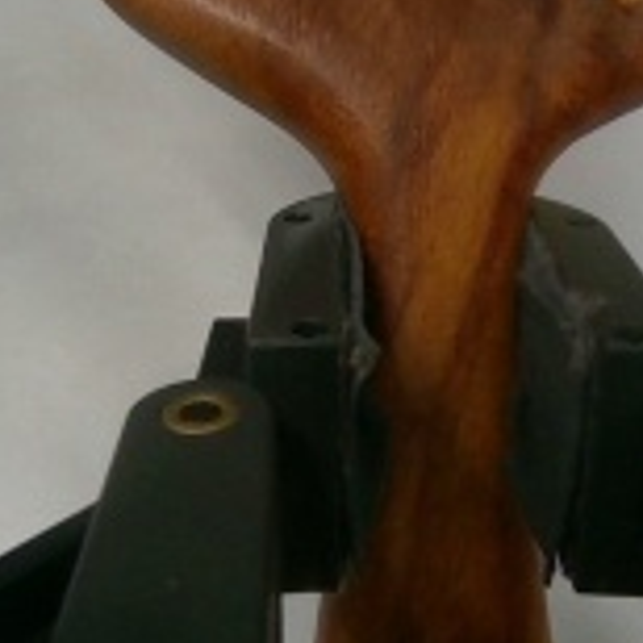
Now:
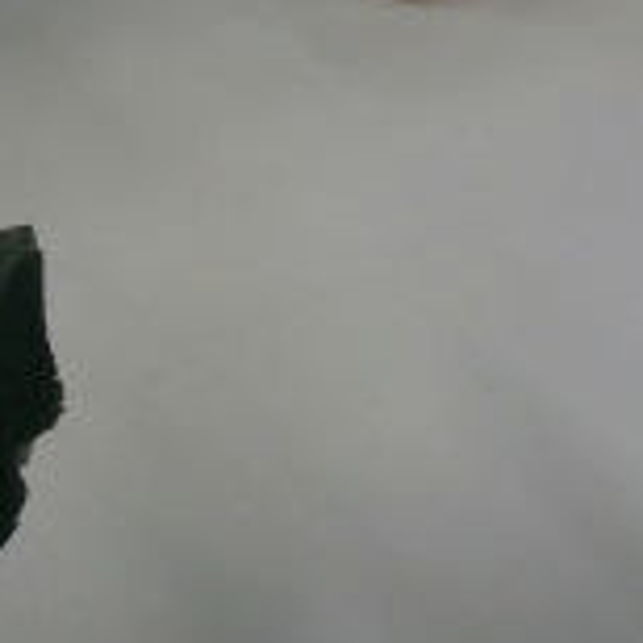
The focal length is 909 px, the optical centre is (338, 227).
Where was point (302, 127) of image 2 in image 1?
hidden
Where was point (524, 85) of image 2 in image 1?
hidden
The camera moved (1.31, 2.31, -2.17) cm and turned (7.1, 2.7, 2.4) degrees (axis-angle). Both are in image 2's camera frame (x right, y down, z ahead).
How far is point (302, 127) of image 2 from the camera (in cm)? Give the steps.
Match in image 1: hidden, so can't triangulate
Depth by eye ~ 28.2 cm
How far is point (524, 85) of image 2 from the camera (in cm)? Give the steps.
Match in image 1: hidden, so can't triangulate
Depth by eye ~ 30.2 cm
